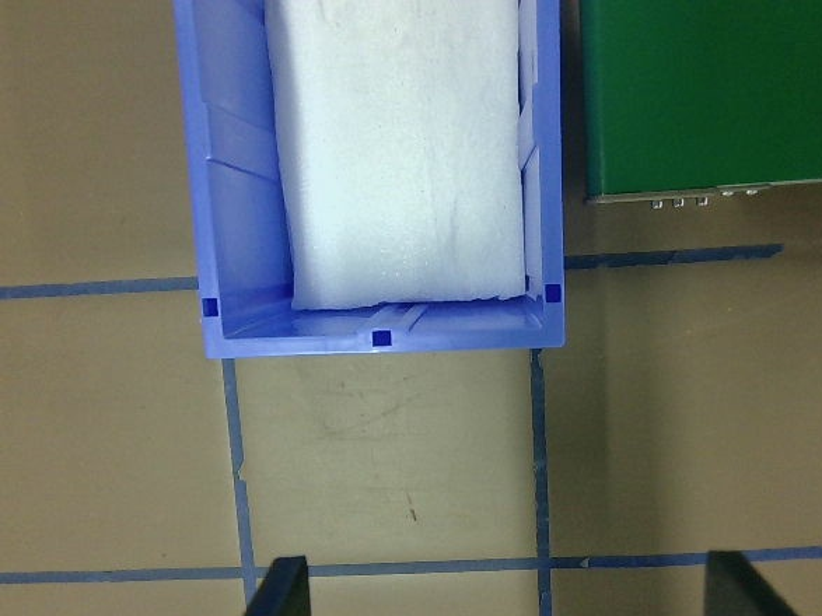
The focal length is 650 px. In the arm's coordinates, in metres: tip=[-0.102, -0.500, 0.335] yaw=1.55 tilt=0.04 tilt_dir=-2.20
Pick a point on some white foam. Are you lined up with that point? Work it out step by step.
White foam: pixel (396, 104)
Going straight down, the gripper lands at: (485, 372)
Error right in the image: about -0.058 m
Error up in the image: about 0.191 m
Image right, in the arm's axes = (cos(yaw), sin(yaw)) = (cos(1.55), sin(1.55)) = (0.021, 1.000)
Image up, in the arm's axes = (-sin(yaw), cos(yaw)) = (-1.000, 0.021)
Move = error right * image right + error up * image up = -0.058 * (0.021, 1.000) + 0.191 * (-1.000, 0.021) = (-0.192, -0.054) m
New position = tip + move = (-0.102, -0.500) + (-0.192, -0.054) = (-0.294, -0.554) m
Distance to move = sqrt((-0.192)^2 + (-0.054)^2) = 0.199 m
Lined up (within 0.02 m)? 0.199 >= 0.02, so no
